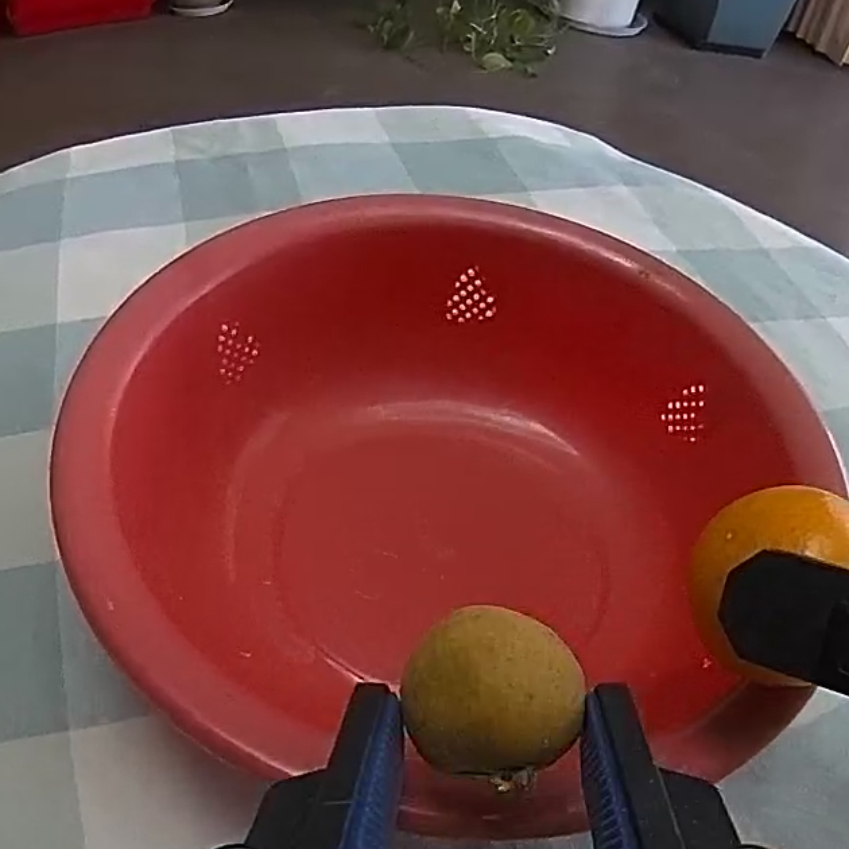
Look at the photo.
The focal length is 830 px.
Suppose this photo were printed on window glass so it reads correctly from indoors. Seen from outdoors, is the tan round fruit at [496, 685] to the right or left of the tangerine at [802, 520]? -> right
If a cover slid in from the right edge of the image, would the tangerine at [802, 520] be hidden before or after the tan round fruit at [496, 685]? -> before
